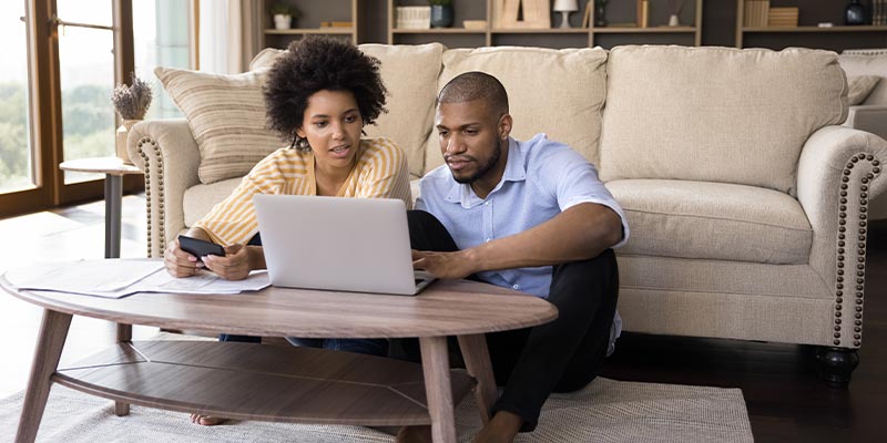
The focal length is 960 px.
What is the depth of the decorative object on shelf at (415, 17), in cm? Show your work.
Endpoints: (395, 17), (430, 17)
Actual span ≈ 24.6 cm
Span in pixels = 430 − 395 = 35 px
Distance = focal length × actual span ÷ span in pixels = 960 × 24.6 ÷ 35 = 674.7 cm
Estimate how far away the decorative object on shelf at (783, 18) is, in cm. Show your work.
Endpoints: (767, 17), (799, 17)
Actual span ≈ 20.6 cm
Span in pixels = 799 − 767 = 32 px
Distance = focal length × actual span ÷ span in pixels = 960 × 20.6 ÷ 32 = 618.0 cm
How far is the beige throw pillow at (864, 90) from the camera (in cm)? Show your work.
Endpoints: (848, 79), (881, 79)
Actual span ≈ 16.6 cm
Span in pixels = 881 − 848 = 33 px
Distance = focal length × actual span ÷ span in pixels = 960 × 16.6 ÷ 33 = 482.9 cm
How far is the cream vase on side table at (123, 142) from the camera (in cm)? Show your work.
Endpoints: (131, 120), (123, 163)
Actual span ≈ 16.2 cm
Span in pixels = √((131 − 123)² + (163 − 120)²) = 44 px
Distance = focal length × actual span ÷ span in pixels = 960 × 16.2 ÷ 44 = 353.5 cm
